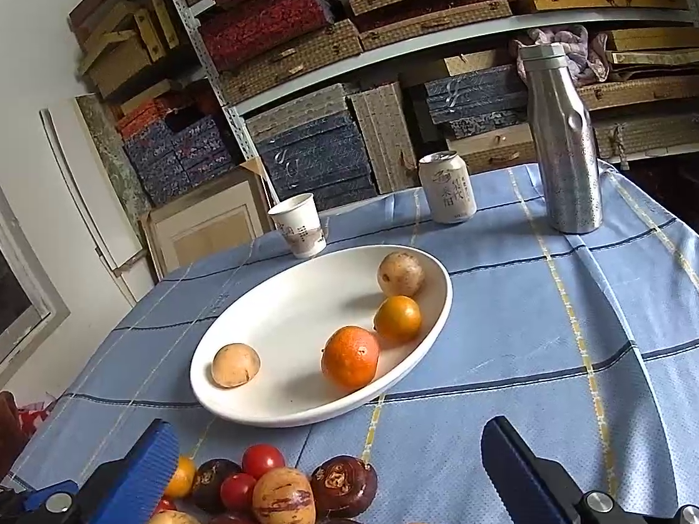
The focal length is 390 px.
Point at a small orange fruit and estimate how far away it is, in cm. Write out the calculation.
Pixel: (397, 318)
Opposite edges: (397, 295), (397, 345)
Span in the image = 345 − 295 = 50 px
Actual span ≈ 4.0 cm
Depth = focal length × actual span ÷ span in the image = 390 × 4.0 ÷ 50 = 31.2 cm
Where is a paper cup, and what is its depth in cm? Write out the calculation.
Pixel: (300, 226)
Opposite edges: (280, 233), (320, 221)
Span in the image = √((320 − 280)² + (233 − 221)²) = 42 px
Actual span ≈ 6.2 cm
Depth = focal length × actual span ÷ span in the image = 390 × 6.2 ÷ 42 = 57.6 cm
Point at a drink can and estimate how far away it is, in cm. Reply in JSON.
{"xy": [448, 188], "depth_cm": 45.9}
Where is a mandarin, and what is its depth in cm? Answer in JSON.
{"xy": [350, 355], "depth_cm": 26.8}
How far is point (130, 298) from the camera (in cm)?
155.4
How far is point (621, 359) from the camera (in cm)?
20.7
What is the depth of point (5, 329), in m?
1.060
